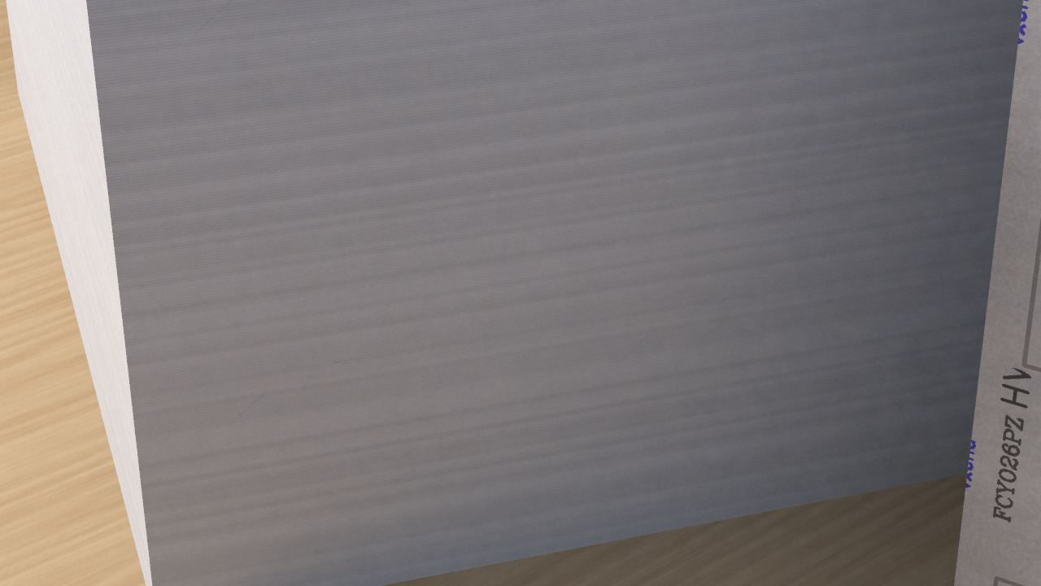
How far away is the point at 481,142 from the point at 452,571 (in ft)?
0.340

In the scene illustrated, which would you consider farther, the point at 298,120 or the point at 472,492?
the point at 472,492

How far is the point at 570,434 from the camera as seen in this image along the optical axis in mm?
455

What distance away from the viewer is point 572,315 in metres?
0.441

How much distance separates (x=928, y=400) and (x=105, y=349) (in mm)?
188

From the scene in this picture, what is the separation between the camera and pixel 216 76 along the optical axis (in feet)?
1.285

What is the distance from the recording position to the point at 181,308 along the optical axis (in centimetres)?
41.2

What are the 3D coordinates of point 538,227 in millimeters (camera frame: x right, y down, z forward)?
(4, -13, 428)

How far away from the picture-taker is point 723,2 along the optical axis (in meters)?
0.417

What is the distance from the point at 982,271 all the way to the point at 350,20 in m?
0.162

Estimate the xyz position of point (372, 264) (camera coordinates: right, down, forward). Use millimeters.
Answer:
(-30, -6, 421)

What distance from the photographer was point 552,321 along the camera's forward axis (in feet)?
1.445

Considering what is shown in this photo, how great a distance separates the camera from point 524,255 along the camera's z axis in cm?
43.1

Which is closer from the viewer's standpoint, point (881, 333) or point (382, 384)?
point (382, 384)

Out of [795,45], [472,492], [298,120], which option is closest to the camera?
[298,120]

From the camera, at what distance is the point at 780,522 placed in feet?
1.571

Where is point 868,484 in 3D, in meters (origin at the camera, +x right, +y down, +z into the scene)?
(0.082, 0.045, 0.489)

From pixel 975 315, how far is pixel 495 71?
0.136 metres

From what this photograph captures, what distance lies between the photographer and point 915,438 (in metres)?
0.486

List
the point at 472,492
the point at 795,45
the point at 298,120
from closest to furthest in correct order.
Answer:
the point at 298,120 < the point at 795,45 < the point at 472,492

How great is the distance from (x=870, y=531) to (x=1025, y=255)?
11.0 cm

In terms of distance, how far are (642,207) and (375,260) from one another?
0.188 feet
